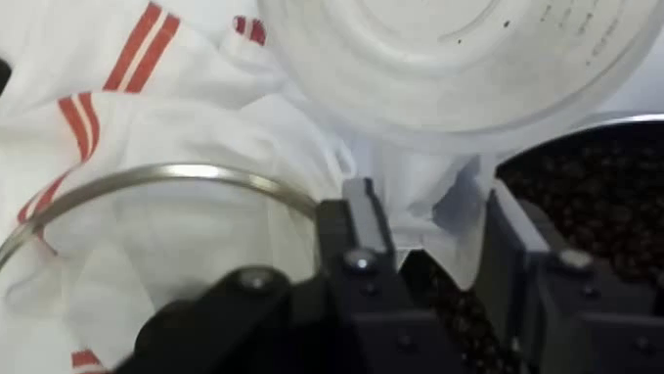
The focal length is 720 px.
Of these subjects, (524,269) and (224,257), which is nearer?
(524,269)

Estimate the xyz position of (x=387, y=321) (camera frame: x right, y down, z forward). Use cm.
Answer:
(0.8, 1.9, 10.5)

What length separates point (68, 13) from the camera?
1.547ft

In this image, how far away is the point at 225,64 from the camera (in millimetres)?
451

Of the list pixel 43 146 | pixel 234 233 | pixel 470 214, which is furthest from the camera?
pixel 43 146

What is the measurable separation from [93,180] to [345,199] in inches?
12.52

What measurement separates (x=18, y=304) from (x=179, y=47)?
0.22 meters

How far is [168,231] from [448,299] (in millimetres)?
177

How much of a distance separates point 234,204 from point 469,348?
0.16 m

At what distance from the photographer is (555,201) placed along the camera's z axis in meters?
0.41

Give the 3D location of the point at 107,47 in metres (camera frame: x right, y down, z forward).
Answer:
(-0.151, -0.093, 0.468)

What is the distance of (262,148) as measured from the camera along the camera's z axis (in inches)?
17.61

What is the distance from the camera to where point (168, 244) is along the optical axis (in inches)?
17.85

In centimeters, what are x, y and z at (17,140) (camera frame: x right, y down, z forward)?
(-21.9, -3.2, 48.6)

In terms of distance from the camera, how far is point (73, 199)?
0.45 m

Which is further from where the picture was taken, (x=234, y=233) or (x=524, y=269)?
(x=234, y=233)

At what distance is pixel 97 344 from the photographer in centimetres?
48.2

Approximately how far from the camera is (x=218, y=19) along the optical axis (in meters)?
0.45

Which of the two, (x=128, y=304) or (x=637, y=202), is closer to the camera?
(x=637, y=202)

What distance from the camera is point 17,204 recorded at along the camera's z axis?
48.6 cm

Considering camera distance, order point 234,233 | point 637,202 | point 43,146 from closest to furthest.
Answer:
1. point 637,202
2. point 234,233
3. point 43,146

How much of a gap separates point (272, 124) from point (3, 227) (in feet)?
0.69

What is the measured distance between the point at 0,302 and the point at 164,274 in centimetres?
13.6
